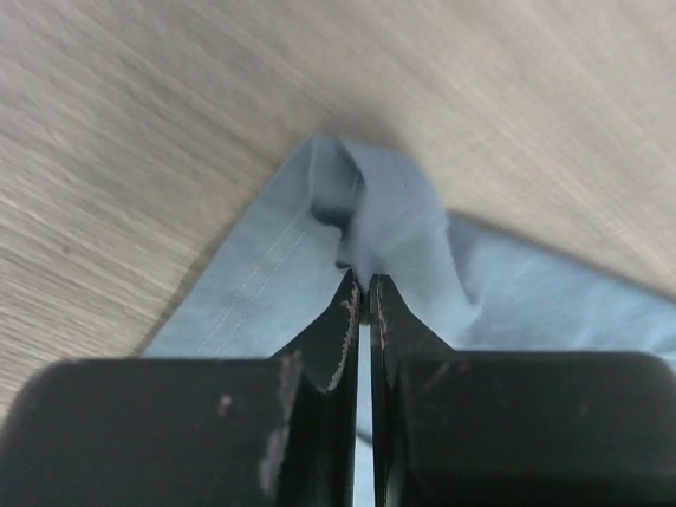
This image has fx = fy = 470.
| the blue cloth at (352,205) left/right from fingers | 6 millimeters to the left |
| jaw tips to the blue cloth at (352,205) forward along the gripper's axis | 31 millimeters |
